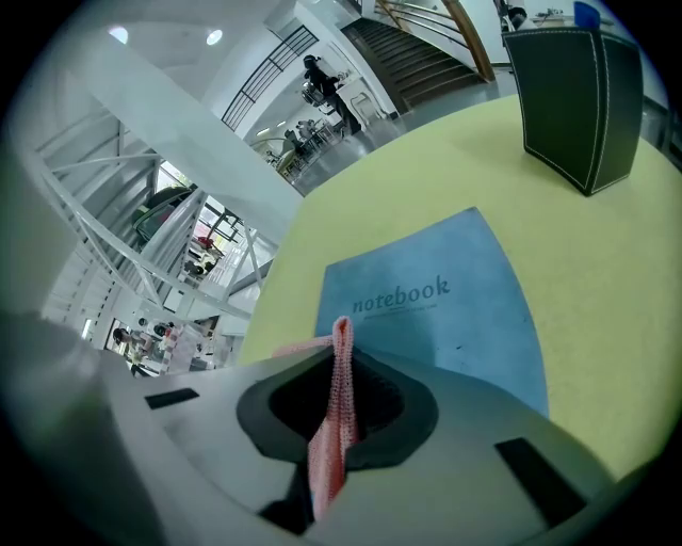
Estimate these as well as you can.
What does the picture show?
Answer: A gripper holds a piece of pink cloth above a yellow-green tabletop with a blue notebook on it.
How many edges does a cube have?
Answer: Twelve edges
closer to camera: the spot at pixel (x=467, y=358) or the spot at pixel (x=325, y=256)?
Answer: the spot at pixel (x=467, y=358)
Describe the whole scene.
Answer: A wide-angle view looks past a gripper holding pink cloth to a yellow-green table with a blue notebook and a dark stitched holder on it. Behind the table is a bright indoor space with white walls, a staircase and a person in dark clothes. More of the building, with white beams and railings, is visible on the left.
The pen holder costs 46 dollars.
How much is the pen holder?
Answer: 46 dollars
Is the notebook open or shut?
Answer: The notebook is shut.
